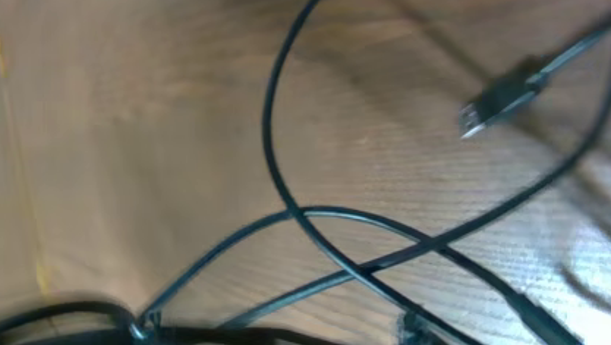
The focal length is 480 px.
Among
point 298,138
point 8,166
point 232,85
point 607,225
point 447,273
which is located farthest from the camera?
point 8,166

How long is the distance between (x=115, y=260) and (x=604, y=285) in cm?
54.0

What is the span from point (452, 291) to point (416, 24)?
5.51 inches

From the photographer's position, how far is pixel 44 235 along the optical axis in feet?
2.677

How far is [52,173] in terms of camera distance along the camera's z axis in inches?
28.43

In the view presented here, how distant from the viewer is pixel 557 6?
205mm

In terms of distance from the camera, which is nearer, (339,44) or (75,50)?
(339,44)

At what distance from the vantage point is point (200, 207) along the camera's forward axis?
42.5 centimetres

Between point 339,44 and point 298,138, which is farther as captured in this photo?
point 298,138

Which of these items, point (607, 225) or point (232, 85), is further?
point (232, 85)

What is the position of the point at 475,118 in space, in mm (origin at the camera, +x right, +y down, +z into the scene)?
(80, -25, 235)

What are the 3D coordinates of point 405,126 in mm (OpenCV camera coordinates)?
(53, -24, 263)

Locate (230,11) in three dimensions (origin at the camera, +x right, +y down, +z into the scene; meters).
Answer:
(-0.055, -0.118, 0.352)

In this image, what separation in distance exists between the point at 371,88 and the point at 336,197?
0.238 ft

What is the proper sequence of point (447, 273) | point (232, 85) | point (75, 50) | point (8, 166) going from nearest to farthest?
1. point (447, 273)
2. point (232, 85)
3. point (75, 50)
4. point (8, 166)

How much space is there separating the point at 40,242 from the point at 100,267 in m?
0.295

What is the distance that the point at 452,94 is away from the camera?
242 mm

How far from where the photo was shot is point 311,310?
0.338m

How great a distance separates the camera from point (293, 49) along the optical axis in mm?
313

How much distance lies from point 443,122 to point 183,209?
0.277 m

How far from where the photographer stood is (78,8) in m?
0.548

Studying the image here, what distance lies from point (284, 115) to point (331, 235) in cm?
8.7

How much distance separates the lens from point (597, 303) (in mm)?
209
